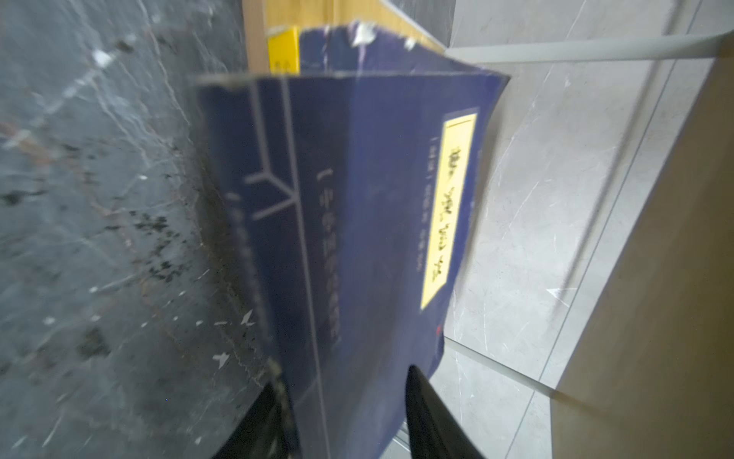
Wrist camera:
For the fingers to point straight at the yellow label seen at [284, 48], how much horizontal and vertical travel is needed, in centimetres? Answer in a sentence.
The end effector points straight at the yellow label seen at [284, 48] after shifting 2.4 cm to the left and 10.0 cm up.

Suppose you drive the end effector forward by 7 cm. Would you still come up short of the yellow label seen at [284, 48]? Return a boolean.
false

